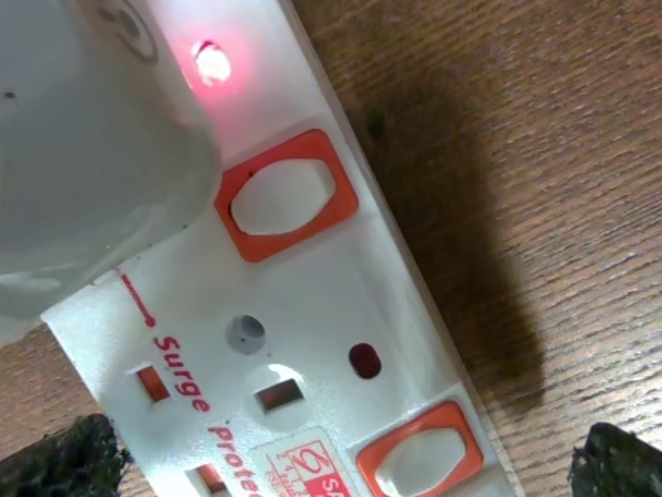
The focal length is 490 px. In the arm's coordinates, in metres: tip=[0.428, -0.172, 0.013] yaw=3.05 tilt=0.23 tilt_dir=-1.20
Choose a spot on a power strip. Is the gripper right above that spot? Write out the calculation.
Power strip: pixel (283, 342)
Where the gripper would land: (352, 443)
Offset right in the picture ≈ -0.012 m
Offset up in the picture ≈ 0.023 m
Picture right, in the arm's axes = (cos(yaw), sin(yaw)) = (cos(3.05), sin(3.05)) = (-0.996, 0.091)
Picture up, in the arm's axes = (-sin(yaw), cos(yaw)) = (-0.091, -0.996)
Move = offset right · picture right + offset up · picture up = -0.012 · (-0.996, 0.091) + 0.023 · (-0.091, -0.996) = (0.010, -0.024) m
New position = tip + move = (0.428, -0.172) + (0.010, -0.024) = (0.438, -0.196) m
Distance to move = √(0.010² + (-0.024)²) = 0.026 m
Lined up (within 0.02 m)? 0.026 ≥ 0.02, so no
